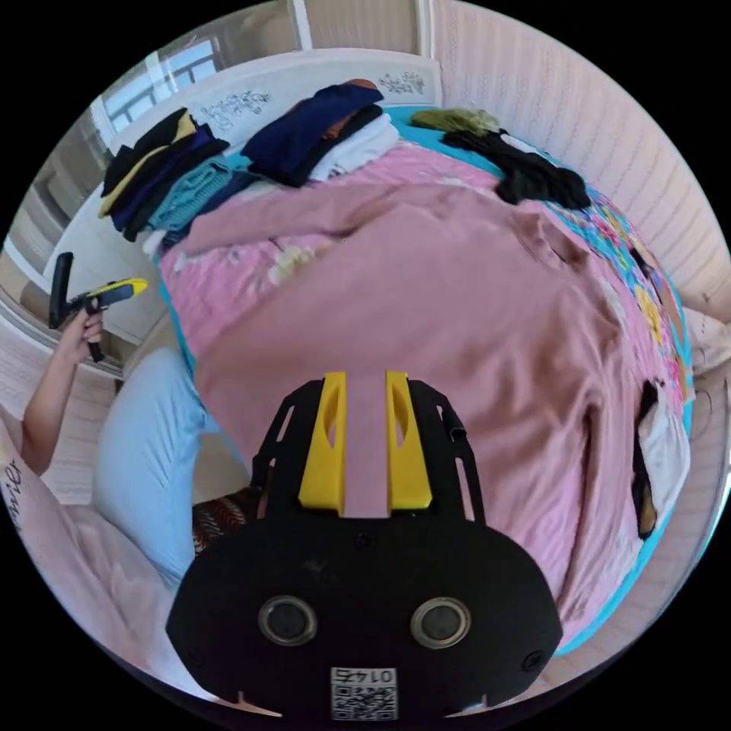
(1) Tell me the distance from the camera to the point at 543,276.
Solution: 24.7 centimetres.
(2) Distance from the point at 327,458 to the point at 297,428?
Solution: 1.9 centimetres.
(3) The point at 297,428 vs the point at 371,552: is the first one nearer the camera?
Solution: No.
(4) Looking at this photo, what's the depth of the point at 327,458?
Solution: 7.1 centimetres.
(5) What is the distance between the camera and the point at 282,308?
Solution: 23.8 centimetres.
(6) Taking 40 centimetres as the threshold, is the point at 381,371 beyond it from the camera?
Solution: No.
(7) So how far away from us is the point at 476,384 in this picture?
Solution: 21.1 centimetres.
